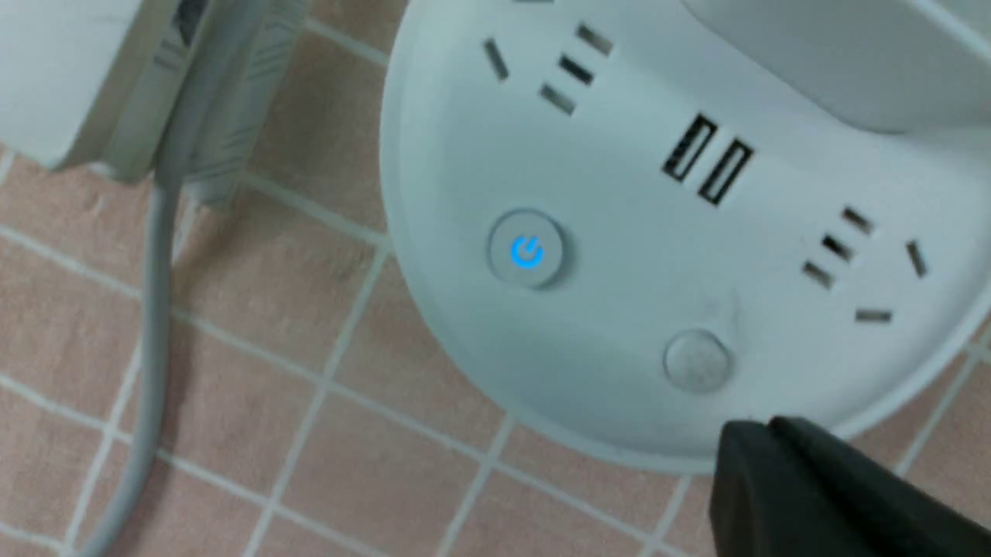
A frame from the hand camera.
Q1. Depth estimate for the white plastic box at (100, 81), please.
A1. About 135 millimeters.

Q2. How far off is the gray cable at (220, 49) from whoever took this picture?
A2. About 155 millimeters.

